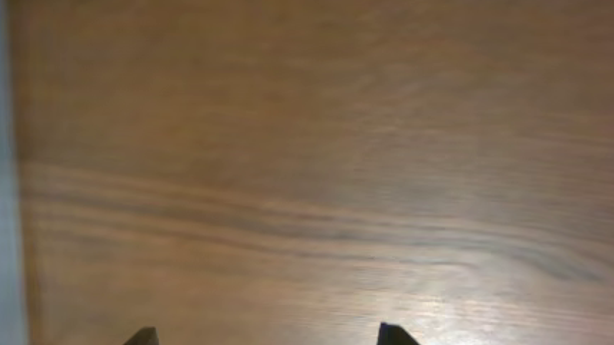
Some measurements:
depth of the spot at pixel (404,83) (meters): 0.218
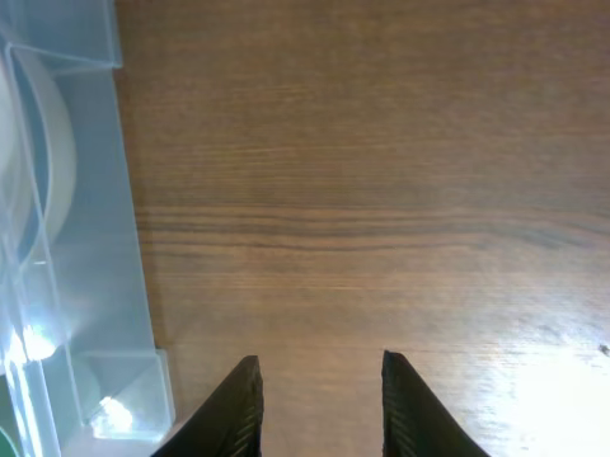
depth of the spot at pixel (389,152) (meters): 0.260
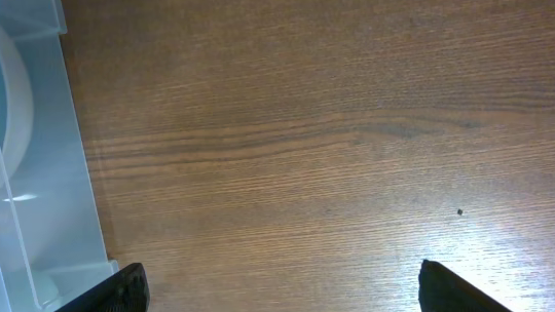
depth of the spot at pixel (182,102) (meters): 0.284
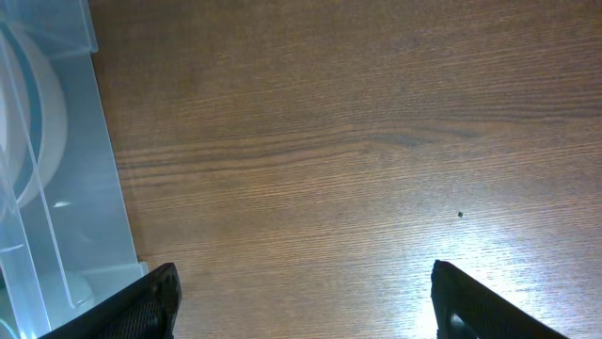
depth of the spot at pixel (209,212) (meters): 0.292
